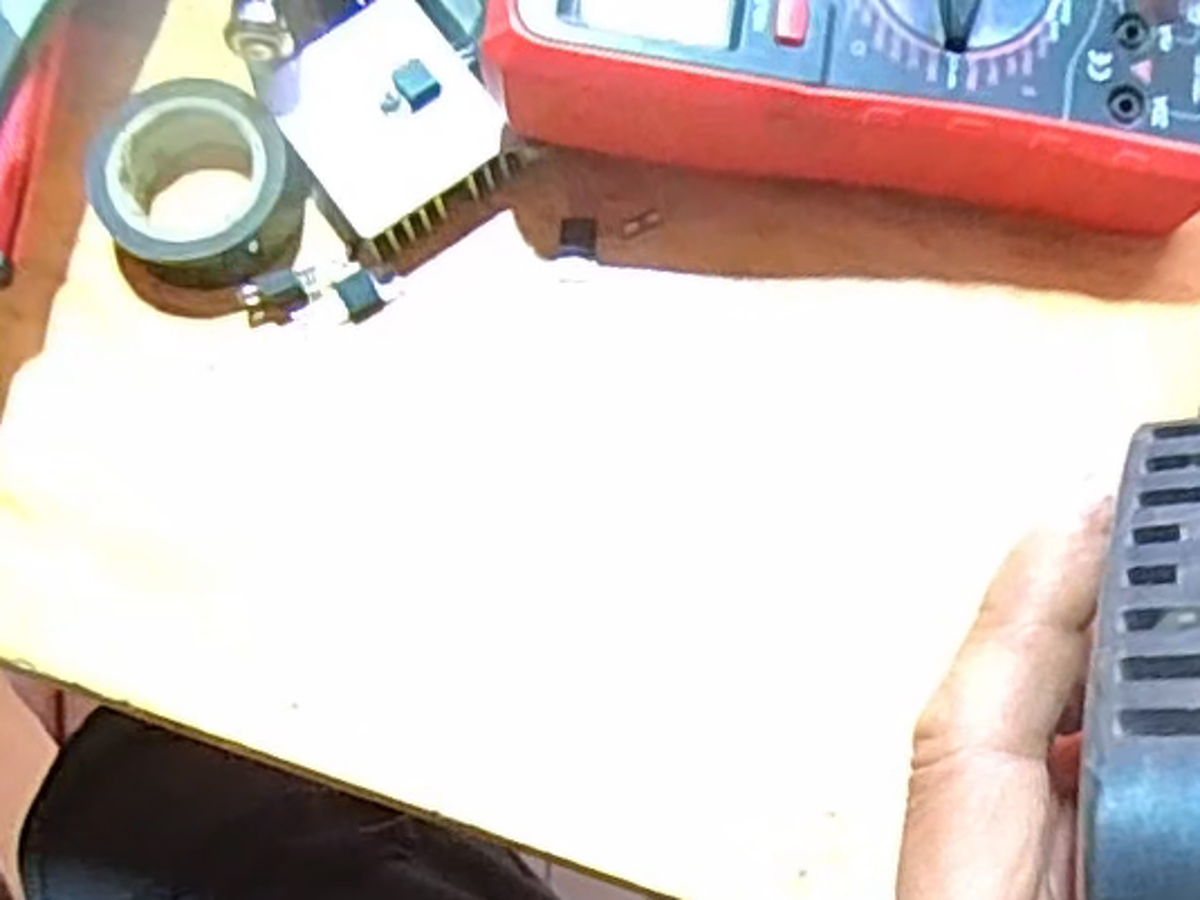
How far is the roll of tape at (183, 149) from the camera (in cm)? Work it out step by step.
Endpoints: (87, 186), (309, 186)
Real size: about 5.7 cm
Apparent size = 309 - 87 = 222 px
Focal length: about 1250 px
Depth = focal length * real size / apparent size = 1250 * 5.7 / 222 = 32.1 cm
